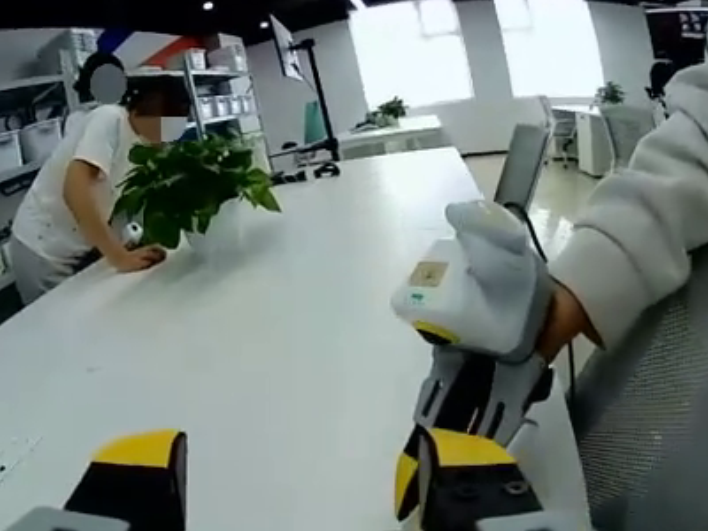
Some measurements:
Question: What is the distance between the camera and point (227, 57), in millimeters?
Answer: Point (227, 57) sits about 3638 mm away.

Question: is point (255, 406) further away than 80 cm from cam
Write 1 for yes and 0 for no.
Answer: 0

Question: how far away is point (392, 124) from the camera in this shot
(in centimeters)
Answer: The depth is 397.9 cm.

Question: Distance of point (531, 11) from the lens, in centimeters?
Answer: Point (531, 11) sits about 400.9 cm away.

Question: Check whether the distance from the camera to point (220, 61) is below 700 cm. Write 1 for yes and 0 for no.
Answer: 1

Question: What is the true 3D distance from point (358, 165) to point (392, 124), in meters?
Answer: Somewhere around 2.662 m.

